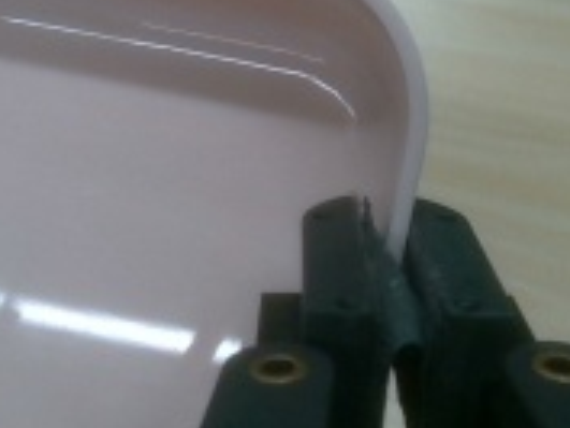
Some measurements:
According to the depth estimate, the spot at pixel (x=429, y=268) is eighty-six millimetres from the camera.
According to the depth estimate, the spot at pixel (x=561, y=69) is three hundred thirty-one millimetres from the camera.
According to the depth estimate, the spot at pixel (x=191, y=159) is one hundred sixty-three millimetres from the camera.
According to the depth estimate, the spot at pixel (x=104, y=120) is one hundred sixty-eight millimetres from the camera.
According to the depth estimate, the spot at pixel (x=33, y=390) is one hundred fifty-seven millimetres from the camera.
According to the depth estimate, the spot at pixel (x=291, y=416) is sixty-two millimetres from the camera.
